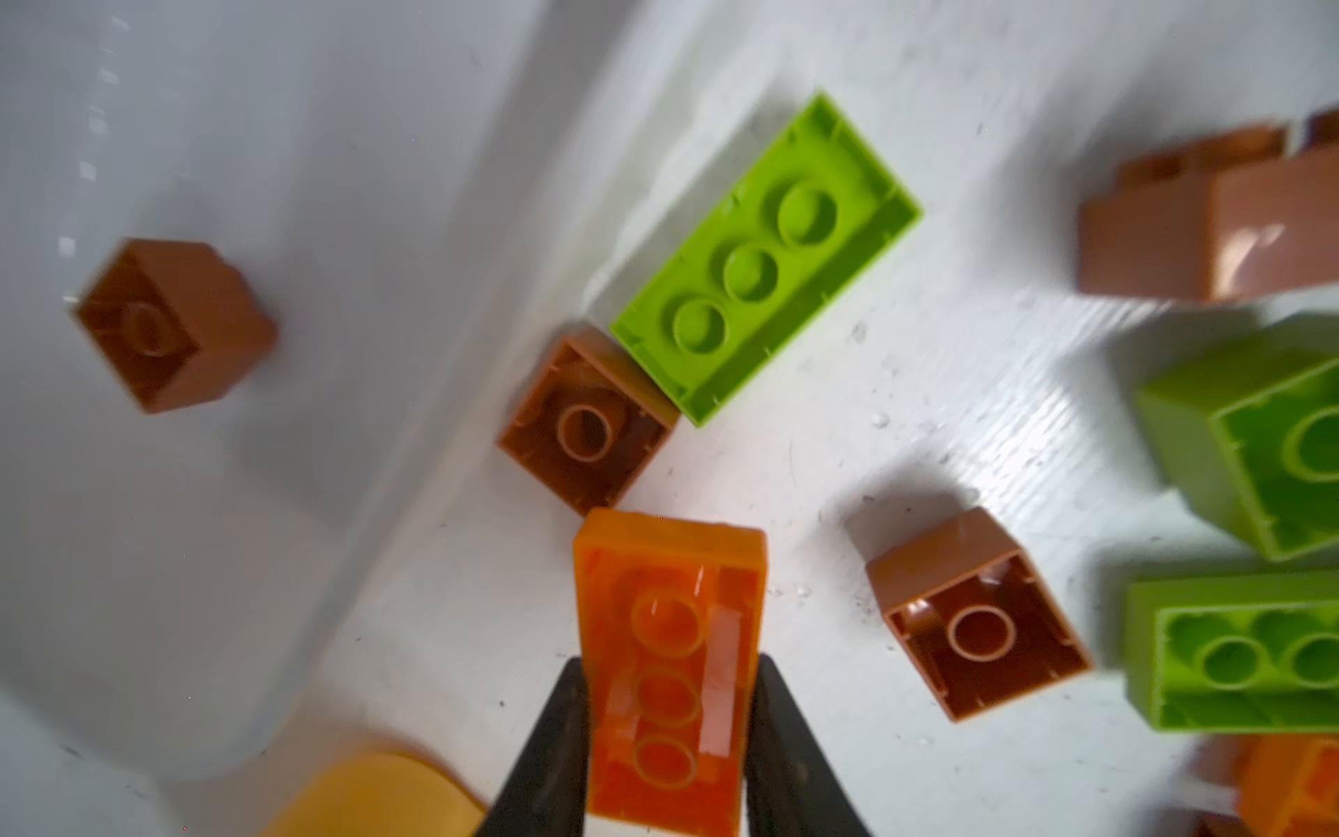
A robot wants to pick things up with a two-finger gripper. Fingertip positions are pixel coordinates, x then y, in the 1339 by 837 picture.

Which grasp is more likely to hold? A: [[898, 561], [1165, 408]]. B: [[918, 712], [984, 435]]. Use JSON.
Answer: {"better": "B", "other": "finger_hits_object"}

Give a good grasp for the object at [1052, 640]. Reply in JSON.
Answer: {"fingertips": [[854, 634], [1063, 533]]}

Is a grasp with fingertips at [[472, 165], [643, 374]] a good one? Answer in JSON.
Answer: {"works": false, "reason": "finger_hits_object"}

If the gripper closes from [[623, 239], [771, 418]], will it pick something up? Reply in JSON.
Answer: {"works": true}

